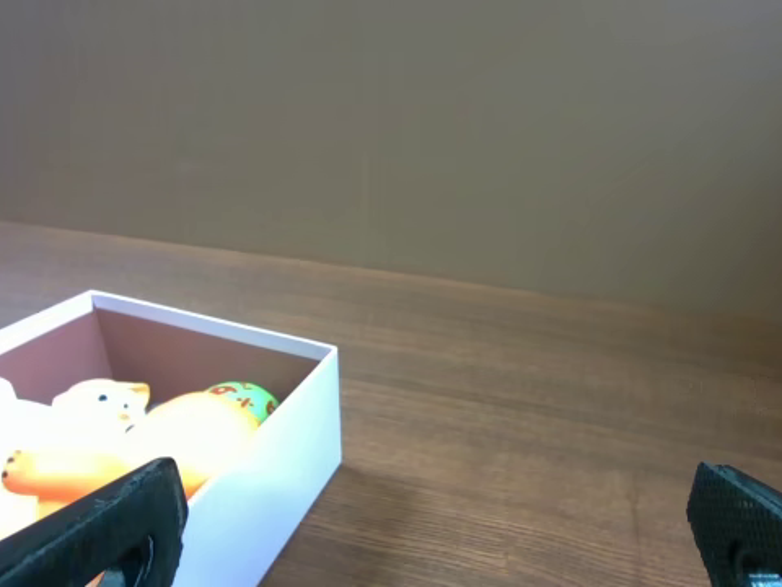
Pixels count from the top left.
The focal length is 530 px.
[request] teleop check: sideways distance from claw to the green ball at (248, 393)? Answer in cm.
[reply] 12.4 cm to the left.
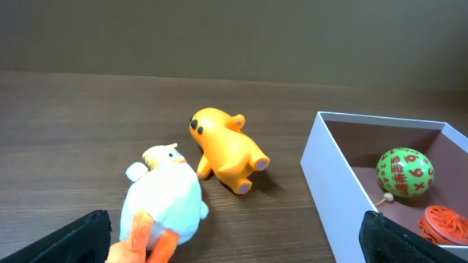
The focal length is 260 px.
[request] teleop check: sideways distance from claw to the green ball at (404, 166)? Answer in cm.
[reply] 21.2 cm to the right.
